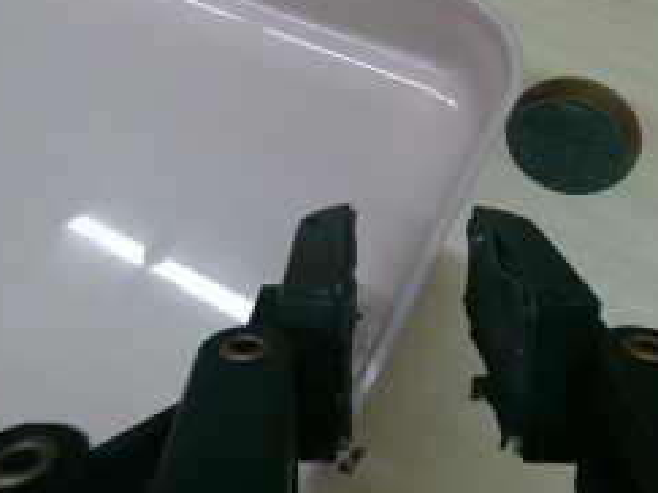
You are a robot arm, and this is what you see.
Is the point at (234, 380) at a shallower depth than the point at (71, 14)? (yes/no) Yes.
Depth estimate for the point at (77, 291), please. It's roughly 218 mm from the lens.
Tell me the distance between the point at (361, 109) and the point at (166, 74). It comes to 83 mm.
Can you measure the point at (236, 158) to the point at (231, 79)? It comes to 35 mm.
